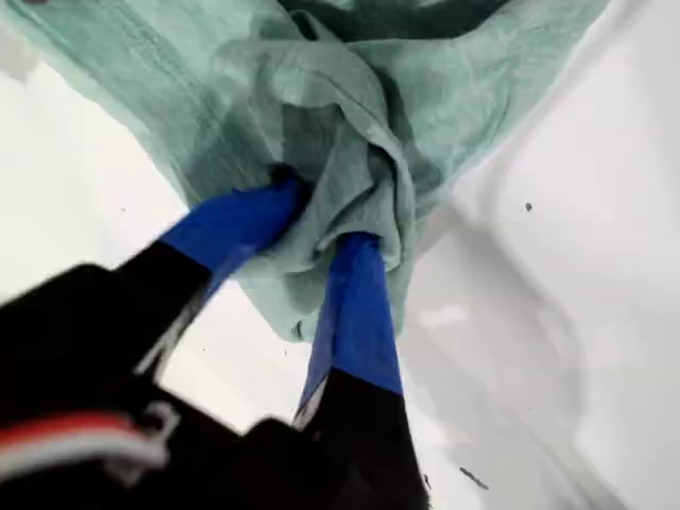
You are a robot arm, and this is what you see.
From where this photo was taken, how far away is the spot at pixel <517, 338>?
Roughly 20 cm from the viewpoint.

Find the distance between the spot at pixel <597, 472> and the camera.
Close to 22 cm.

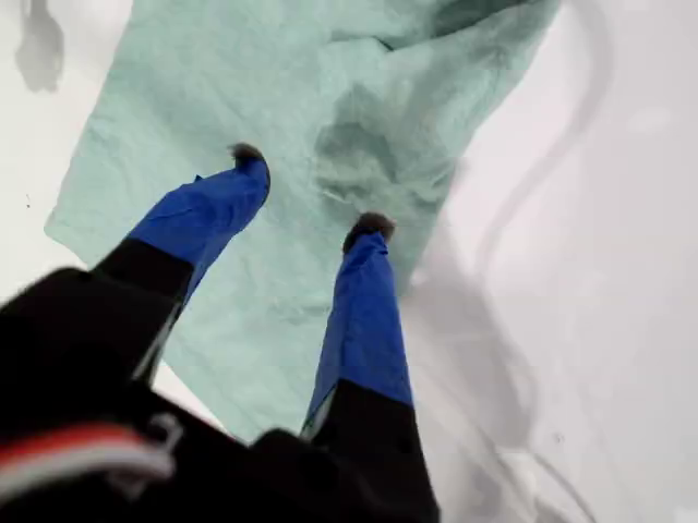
From where this photo was taken, how far away is the spot at pixel <674, 59>?
Roughly 23 cm from the viewpoint.

Find the distance between the spot at pixel <589, 209> and the camera.
Close to 25 cm.

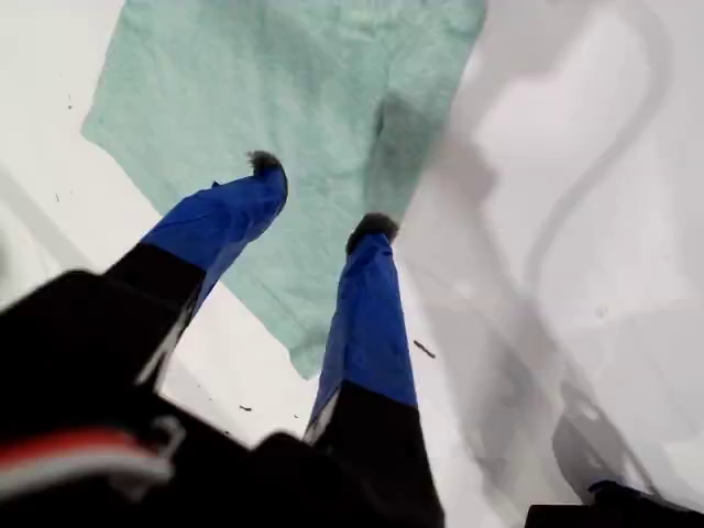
From where this photo was taken, how far away is the spot at pixel <655, 40>?
Roughly 23 cm from the viewpoint.

Find the distance between the spot at pixel <682, 54> and the camera.
Close to 23 cm.

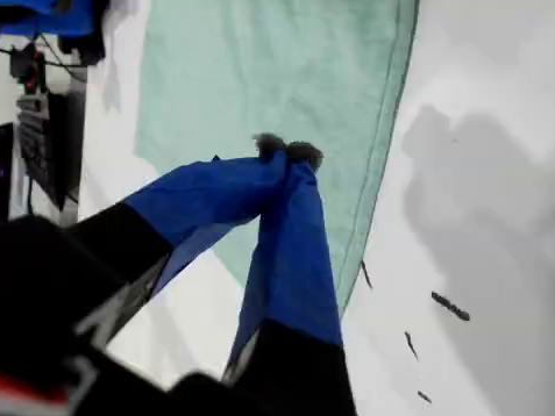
From where this photo was taken, how far away is the spot at pixel <496, 72>?
Roughly 17 cm from the viewpoint.

Find the distance between the spot at pixel <101, 144> and the camera.
Close to 53 cm.

